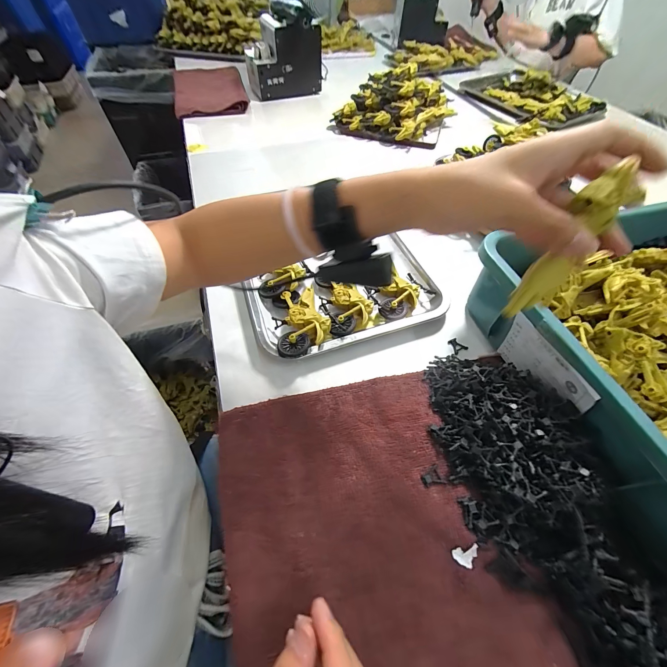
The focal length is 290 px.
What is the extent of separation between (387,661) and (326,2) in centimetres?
172.2

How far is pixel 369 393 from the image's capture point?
1.084 feet

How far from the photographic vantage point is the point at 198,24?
1.003m

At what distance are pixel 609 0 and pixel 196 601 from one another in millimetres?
1533

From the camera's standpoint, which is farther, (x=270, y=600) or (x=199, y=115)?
(x=199, y=115)

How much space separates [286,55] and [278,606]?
1070 millimetres

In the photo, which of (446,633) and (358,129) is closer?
(446,633)

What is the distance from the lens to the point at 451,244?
0.516 meters

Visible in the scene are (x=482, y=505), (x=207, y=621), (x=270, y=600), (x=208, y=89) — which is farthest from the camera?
(x=208, y=89)

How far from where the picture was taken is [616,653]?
200 mm

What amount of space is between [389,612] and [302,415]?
17.4 cm

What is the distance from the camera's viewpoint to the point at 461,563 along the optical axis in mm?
247

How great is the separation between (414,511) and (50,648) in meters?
0.247

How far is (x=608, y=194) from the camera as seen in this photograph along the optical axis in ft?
0.555

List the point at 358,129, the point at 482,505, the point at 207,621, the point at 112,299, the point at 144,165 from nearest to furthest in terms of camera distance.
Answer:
1. the point at 112,299
2. the point at 482,505
3. the point at 207,621
4. the point at 358,129
5. the point at 144,165

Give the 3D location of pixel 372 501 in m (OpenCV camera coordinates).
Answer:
(0.036, 0.156, 0.272)

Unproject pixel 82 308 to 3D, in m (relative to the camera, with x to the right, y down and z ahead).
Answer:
(-0.165, -0.016, 0.193)

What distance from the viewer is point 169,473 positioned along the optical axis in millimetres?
276

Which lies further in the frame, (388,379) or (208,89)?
(208,89)

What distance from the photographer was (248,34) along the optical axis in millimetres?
961

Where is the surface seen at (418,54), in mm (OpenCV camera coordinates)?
(262, -858, 902)

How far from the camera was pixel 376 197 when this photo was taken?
21.3 cm

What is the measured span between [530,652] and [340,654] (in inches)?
6.48
